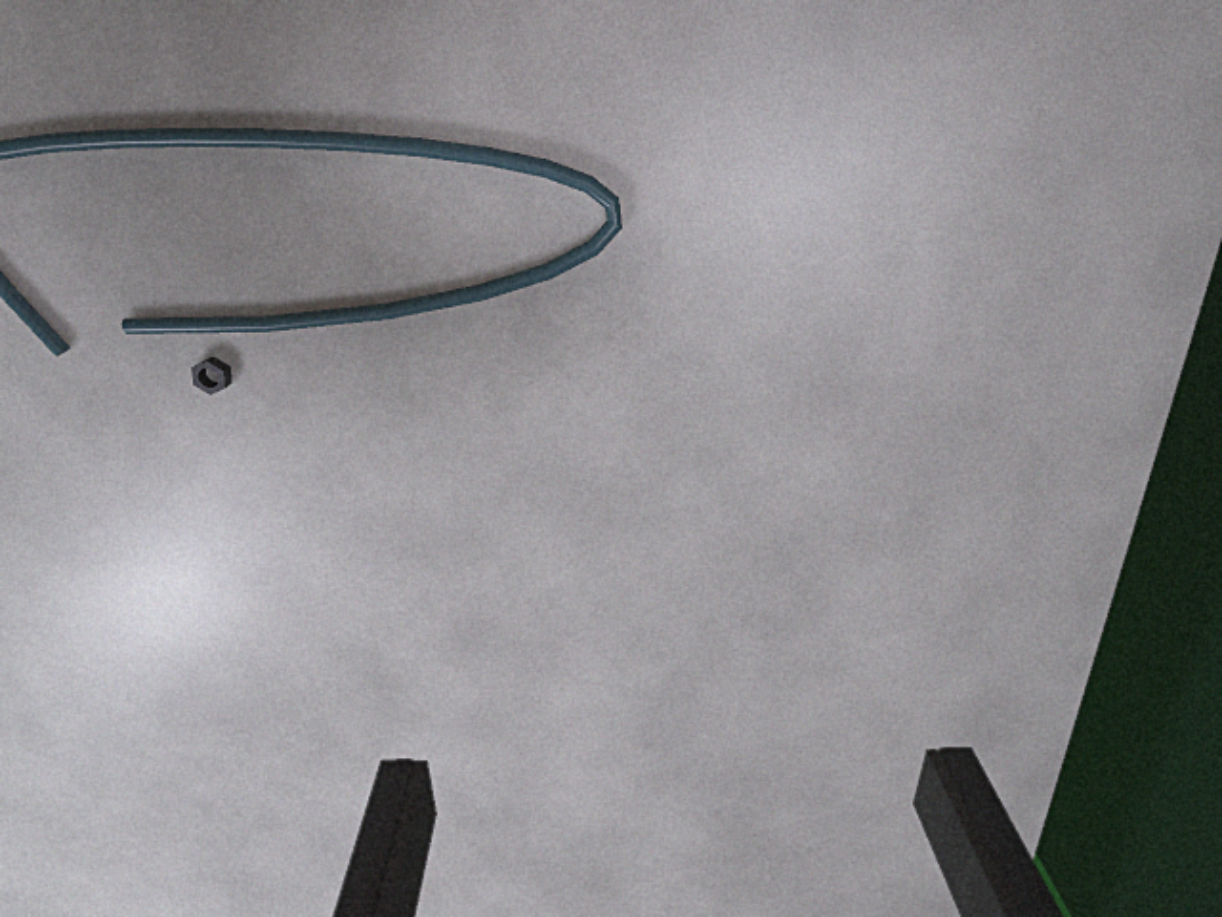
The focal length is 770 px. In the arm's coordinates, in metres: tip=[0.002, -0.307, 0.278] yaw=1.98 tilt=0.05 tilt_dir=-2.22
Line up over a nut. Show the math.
Nut: pixel (205, 381)
Spot straight below the gripper: (639, 348)
Gap right in the image: about -0.179 m
Gap up in the image: about -0.011 m
Image right, in the arm's axes = (cos(yaw), sin(yaw)) = (cos(1.98), sin(1.98)) = (-0.398, 0.917)
Image up, in the arm's axes = (-sin(yaw), cos(yaw)) = (-0.917, -0.398)
Move = gap right * image right + gap up * image up = -0.179 * (-0.398, 0.917) + (-0.011) * (-0.917, -0.398) = (0.081, -0.160) m
New position = tip + move = (0.002, -0.307) + (0.081, -0.160) = (0.083, -0.467) m
Length of the move = sqrt(0.081^2 + (-0.160)^2) = 0.179 m
Lined up before moving (within 0.02 m)? 0.179 >= 0.02, so no
